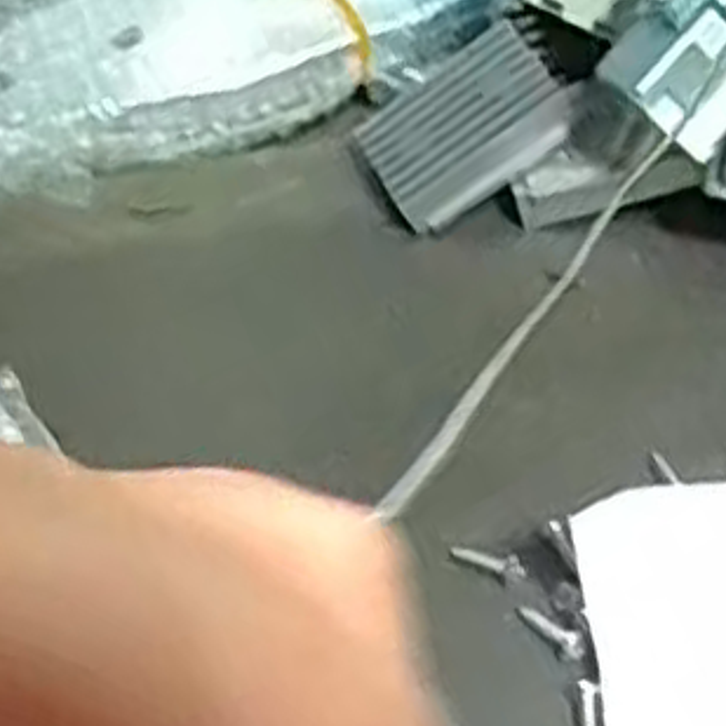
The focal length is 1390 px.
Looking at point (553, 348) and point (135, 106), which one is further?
point (135, 106)

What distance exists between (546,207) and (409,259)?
3.4 cm

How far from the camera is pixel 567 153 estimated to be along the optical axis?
0.33 meters

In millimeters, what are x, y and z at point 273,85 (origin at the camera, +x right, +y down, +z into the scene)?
(-22, -68, 346)

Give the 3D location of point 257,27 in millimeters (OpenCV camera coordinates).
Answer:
(-26, -83, 351)

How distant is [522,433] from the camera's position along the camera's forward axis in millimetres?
287

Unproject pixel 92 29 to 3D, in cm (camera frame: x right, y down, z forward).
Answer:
(-6.7, -8.3, 35.1)

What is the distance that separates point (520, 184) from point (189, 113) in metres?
0.08

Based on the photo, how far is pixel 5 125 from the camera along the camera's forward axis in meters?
0.34

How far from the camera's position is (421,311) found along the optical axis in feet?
1.03

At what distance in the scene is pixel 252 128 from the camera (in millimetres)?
345

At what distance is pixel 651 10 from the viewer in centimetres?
30.1

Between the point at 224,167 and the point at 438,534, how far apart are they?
119 mm

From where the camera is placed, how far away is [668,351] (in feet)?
1.03

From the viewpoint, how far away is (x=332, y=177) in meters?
0.34

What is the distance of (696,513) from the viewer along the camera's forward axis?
0.23m

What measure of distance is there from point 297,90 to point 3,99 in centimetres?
7.2

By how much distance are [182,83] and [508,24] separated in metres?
0.08

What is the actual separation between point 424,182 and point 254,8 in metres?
0.07

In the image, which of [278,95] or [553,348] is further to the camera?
[278,95]
